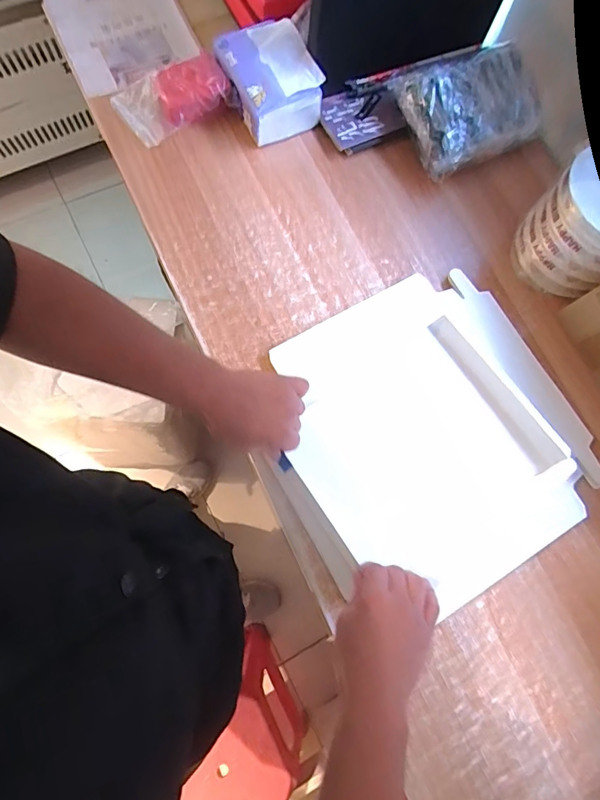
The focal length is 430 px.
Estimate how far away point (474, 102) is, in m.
0.580
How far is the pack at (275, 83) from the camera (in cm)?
59.7
